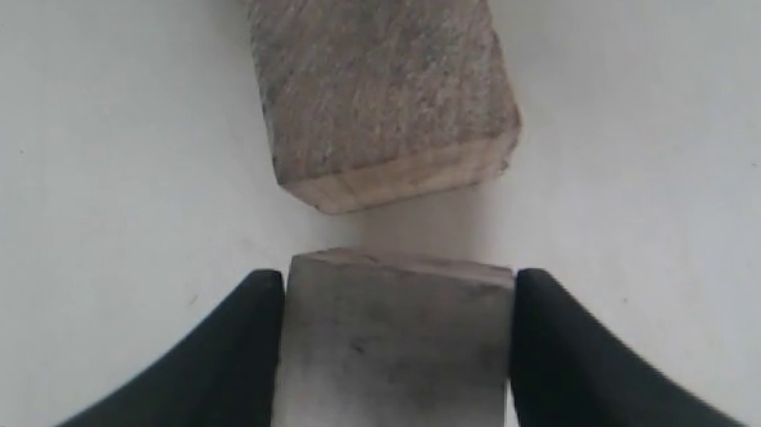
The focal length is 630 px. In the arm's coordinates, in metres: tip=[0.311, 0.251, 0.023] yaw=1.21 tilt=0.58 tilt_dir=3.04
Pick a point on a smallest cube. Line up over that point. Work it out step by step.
Smallest cube: at (394, 377)
Spot straight below the gripper: (391, 308)
Error right in the image ≈ 0.004 m
Error up in the image ≈ -0.010 m
Image right, in the arm's axes = (cos(yaw), sin(yaw)) = (cos(1.21), sin(1.21)) = (0.353, 0.936)
Image up, in the arm's axes = (-sin(yaw), cos(yaw)) = (-0.936, 0.353)
Move = error right × image right + error up × image up = 0.004 × (0.353, 0.936) + (-0.010) × (-0.936, 0.353) = (0.011, 0.000) m
Goal = tip + move = (0.311, 0.251) + (0.011, 0.000) = (0.322, 0.251) m
Distance to move = √(0.011² + 0.000²) = 0.011 m
Lined up before moving (within 0.02 m)? 0.011 < 0.02, so yes
